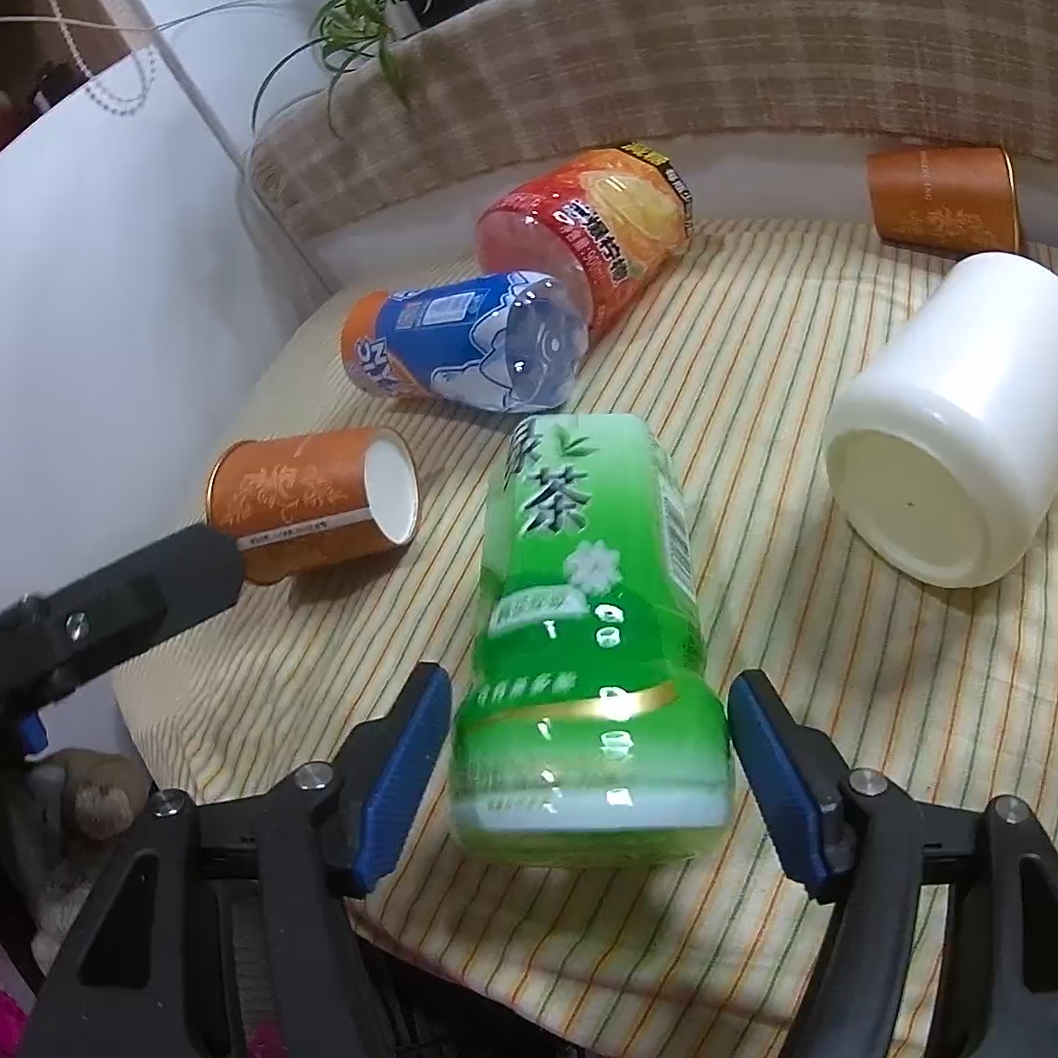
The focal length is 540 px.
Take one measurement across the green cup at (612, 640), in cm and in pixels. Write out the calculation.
Real size ≈ 4.9 cm
Endpoints: (475, 640), (703, 640)
Size in pixels = 703 - 475 = 228 px
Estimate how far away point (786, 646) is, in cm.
15.6
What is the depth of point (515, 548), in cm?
11.7
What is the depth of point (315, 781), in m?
0.069
